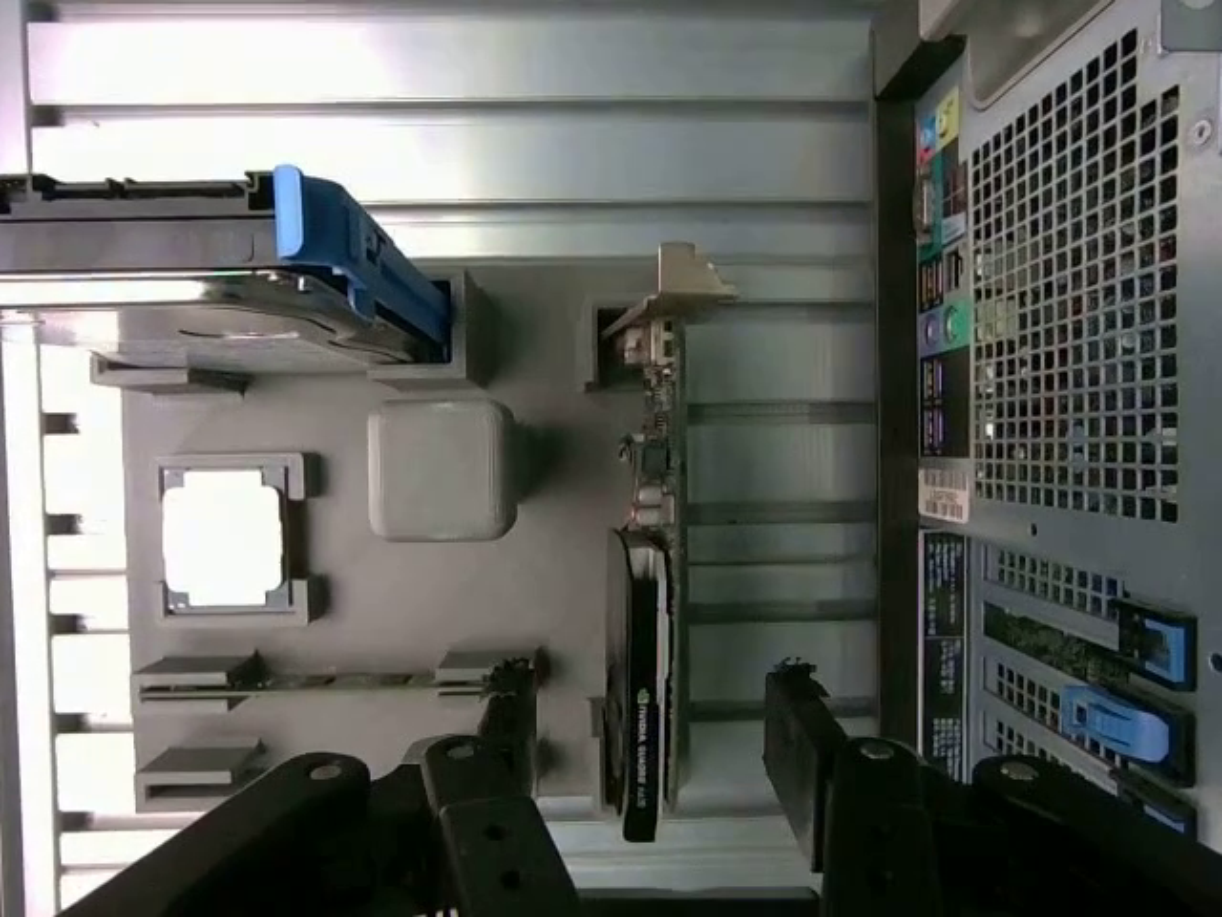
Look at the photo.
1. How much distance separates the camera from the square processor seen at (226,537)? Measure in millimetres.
Its depth is about 274 millimetres.
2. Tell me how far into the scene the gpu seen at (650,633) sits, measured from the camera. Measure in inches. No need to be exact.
Approximately 9 inches.
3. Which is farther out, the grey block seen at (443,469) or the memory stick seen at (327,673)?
The memory stick is farther.
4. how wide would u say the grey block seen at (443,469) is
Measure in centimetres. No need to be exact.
Approximately 3 centimetres.
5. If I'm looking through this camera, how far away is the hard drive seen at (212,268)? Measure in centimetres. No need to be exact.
The depth is 14 centimetres.
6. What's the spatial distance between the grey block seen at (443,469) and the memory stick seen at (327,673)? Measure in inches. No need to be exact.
The distance is about 7 inches.
